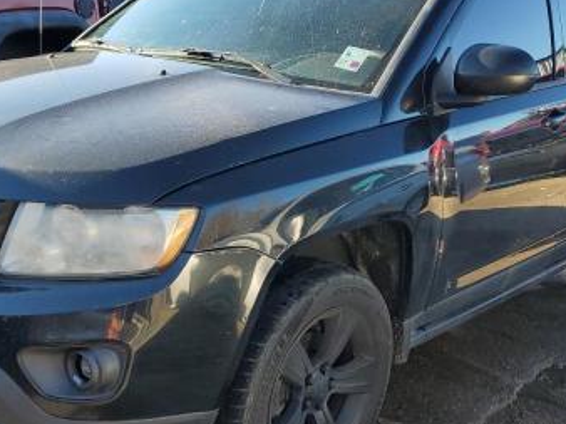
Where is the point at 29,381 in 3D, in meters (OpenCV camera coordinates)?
(-0.63, 0.42, 2.22)

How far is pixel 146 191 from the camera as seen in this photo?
89.3 inches

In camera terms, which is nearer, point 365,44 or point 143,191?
point 143,191

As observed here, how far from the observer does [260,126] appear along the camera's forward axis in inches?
103

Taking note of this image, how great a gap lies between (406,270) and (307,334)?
1.59 feet

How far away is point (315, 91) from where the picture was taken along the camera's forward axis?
299 centimetres

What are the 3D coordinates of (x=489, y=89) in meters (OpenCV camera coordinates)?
(0.71, -0.42, 3.11)

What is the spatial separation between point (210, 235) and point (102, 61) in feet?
4.65

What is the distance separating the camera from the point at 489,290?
3.67m

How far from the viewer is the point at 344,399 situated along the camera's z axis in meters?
3.01

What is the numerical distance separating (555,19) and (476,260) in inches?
48.2

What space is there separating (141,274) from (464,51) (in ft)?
5.22

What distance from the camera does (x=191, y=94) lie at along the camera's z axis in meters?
2.92

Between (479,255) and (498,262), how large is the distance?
207 millimetres

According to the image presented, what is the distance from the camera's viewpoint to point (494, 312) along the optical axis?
4.86 metres

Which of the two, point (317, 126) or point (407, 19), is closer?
point (317, 126)

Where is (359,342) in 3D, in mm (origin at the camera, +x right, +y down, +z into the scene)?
(251, 432, 2963)

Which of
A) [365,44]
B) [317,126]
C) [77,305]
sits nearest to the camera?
[77,305]

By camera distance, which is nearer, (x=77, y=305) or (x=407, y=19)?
(x=77, y=305)

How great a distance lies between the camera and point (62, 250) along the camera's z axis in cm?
224

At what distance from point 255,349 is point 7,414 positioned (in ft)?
2.24

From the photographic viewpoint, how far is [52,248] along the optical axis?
7.37 ft

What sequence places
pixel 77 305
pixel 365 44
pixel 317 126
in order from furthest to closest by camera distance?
pixel 365 44 > pixel 317 126 > pixel 77 305
